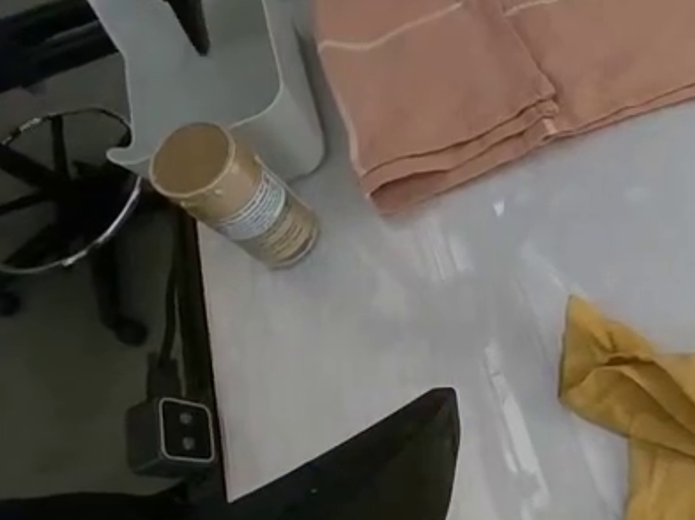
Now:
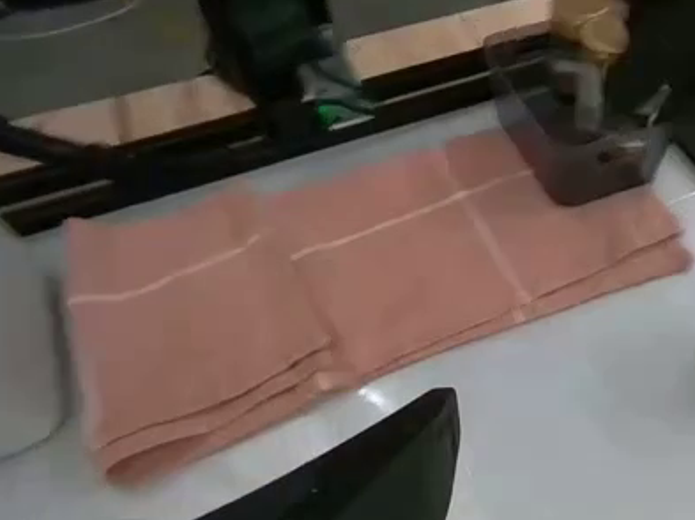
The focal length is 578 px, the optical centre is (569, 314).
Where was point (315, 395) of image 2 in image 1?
[542, 142]
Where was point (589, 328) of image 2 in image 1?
out of view
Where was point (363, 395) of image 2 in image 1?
[586, 145]
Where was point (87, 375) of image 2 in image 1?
[344, 112]
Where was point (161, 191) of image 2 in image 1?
out of view
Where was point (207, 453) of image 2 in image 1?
[449, 188]
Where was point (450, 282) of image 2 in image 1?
[669, 38]
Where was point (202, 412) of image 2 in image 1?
[442, 151]
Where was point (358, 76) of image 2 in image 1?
out of view
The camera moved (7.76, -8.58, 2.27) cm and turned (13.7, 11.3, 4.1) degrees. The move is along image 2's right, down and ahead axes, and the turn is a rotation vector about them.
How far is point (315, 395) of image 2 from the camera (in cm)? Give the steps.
In image 1: (542, 142)
Lens distortion: small
Corrected for the turn = (542, 142) rotated by (-13.7, -11.3, -4.1) degrees = (421, 289)
Shift in x = 421 − 315 = 106 px
Pixels from centre = 421 − 569 = -148 px
Depth = (focal length × move right − pixels from centre × move ahead) ÷ shift = (578 × 7.76 − (-148) × 2.27) ÷ 106 = (4485.28 − (-335.96)) ÷ 106 = 4821.24 ÷ 106 = 45.5 cm
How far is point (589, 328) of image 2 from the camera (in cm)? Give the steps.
In image 1: out of view, so can't triangulate
Depth by eye ≈ 50.2 cm
